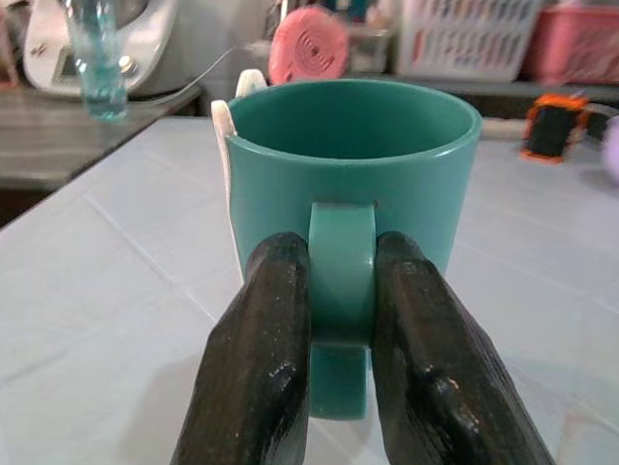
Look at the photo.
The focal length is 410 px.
From the surface at <68, 56> to the surface at <193, 308> it is 78 centimetres.
Straight-line distance, the surface at <593, 270> to the surface at <573, 273>: 2 centimetres.
Of the surface at <448, 196> and the surface at <545, 124>, the one with the larger depth is the surface at <545, 124>.
Measured point to point, the surface at <448, 196> and the surface at <317, 289> are 5 centimetres apart.
Of the surface at <193, 308> and the surface at <593, 270>, the camera is farther from the surface at <593, 270>.
The surface at <68, 56> lies at roughly 80 centimetres from the camera.
